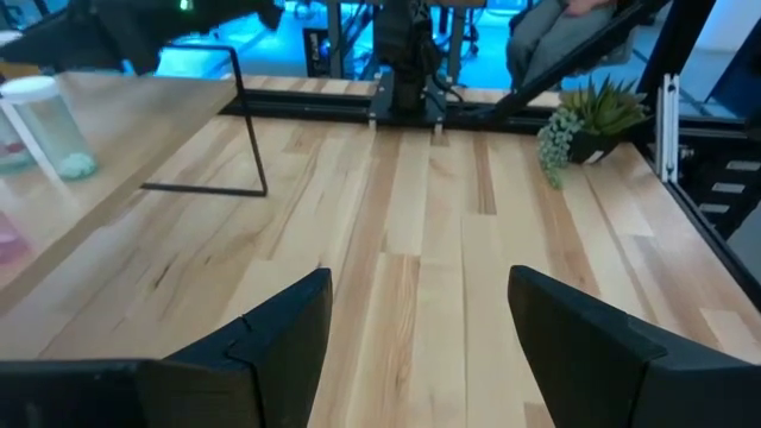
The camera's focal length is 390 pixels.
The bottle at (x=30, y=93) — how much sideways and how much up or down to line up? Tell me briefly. About 221 millimetres to the left and 47 millimetres up.
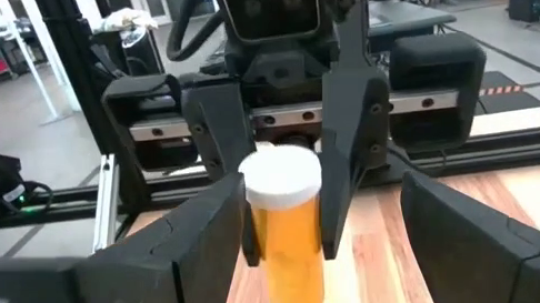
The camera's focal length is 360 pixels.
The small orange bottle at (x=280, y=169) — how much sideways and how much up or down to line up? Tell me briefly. About 14 millimetres to the left and 2 millimetres up.
